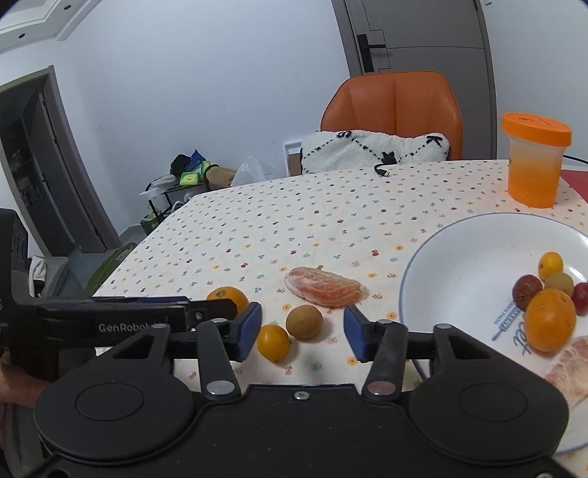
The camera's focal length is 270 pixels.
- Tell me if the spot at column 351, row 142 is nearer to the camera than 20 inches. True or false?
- False
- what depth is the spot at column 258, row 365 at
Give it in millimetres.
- Approx. 188 millimetres
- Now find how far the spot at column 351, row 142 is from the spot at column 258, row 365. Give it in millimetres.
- Approx. 724 millimetres
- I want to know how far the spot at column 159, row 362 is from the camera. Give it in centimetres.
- Approx. 6.2 centimetres
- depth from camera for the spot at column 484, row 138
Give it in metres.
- Approx. 1.353 metres
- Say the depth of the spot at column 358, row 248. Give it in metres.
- Approx. 0.276 metres
